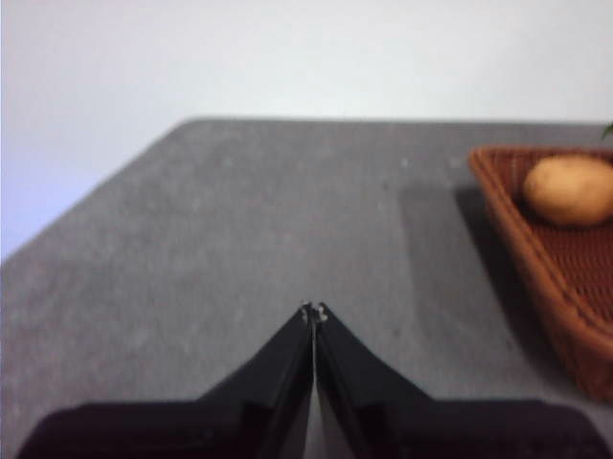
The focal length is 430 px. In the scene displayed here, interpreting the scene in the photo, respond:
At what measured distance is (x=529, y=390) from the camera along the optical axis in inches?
10.06

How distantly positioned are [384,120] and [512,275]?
44.3 centimetres

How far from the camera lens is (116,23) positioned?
698 millimetres

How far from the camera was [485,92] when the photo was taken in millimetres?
699

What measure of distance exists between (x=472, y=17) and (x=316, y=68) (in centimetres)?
24.3

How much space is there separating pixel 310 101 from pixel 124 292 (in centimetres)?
48.8

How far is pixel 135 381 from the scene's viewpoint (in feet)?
0.87

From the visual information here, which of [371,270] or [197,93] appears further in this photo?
[197,93]

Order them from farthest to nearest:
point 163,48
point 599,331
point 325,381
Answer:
point 163,48, point 599,331, point 325,381

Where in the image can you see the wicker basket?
(551, 259)

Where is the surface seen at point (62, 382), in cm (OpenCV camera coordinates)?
(-15.2, 9.2, 26.4)

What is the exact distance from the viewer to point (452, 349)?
28.5 centimetres

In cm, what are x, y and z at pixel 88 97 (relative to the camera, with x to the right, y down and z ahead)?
(-39.0, -23.1, 75.7)

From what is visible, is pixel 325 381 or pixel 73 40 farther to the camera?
pixel 73 40

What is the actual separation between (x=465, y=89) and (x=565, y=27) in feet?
0.52

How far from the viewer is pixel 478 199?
18.53 inches

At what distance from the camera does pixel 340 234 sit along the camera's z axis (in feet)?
1.34

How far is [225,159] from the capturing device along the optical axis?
0.58m
